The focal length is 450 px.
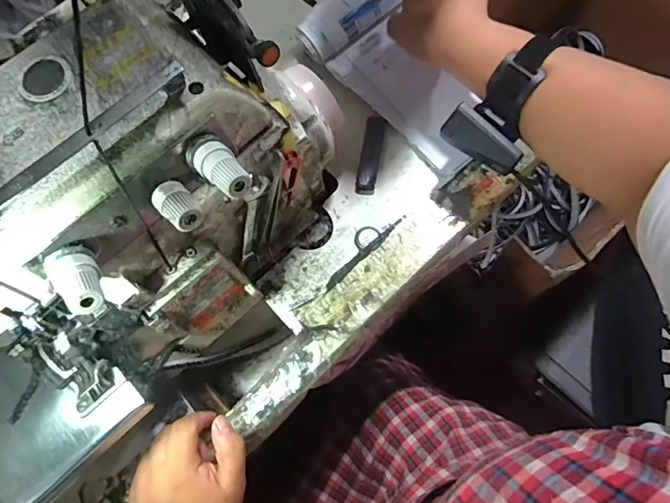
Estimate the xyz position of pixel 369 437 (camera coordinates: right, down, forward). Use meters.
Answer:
(0.046, 0.248, 0.599)

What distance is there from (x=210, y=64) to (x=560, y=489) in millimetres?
318

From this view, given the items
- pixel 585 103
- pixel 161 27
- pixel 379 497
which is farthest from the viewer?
pixel 379 497

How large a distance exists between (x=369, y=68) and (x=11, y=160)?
0.340m

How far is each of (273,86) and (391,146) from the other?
150 millimetres

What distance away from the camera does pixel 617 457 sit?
22.8 cm

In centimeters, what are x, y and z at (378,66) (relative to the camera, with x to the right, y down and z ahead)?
(4.7, -19.8, 48.0)

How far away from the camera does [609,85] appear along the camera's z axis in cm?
31.1

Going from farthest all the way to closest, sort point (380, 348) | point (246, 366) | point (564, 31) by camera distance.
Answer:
point (564, 31) → point (380, 348) → point (246, 366)

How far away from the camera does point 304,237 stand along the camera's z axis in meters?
0.456

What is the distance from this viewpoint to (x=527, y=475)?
0.254 metres

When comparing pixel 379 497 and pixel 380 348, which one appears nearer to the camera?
pixel 379 497

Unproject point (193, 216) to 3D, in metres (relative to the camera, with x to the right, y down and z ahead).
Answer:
(-0.080, -0.020, 0.262)

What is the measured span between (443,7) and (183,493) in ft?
1.449

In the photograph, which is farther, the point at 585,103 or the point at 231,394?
the point at 231,394

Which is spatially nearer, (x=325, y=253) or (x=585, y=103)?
(x=585, y=103)

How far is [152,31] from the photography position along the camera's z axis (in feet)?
0.930

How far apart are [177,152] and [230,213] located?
7.9 cm

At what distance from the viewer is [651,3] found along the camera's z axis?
0.939m

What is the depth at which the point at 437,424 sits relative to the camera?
56.2 centimetres

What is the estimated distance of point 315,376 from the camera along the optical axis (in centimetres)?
41.1

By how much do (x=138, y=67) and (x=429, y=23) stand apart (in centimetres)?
24.4

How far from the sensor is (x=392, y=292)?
1.388 feet
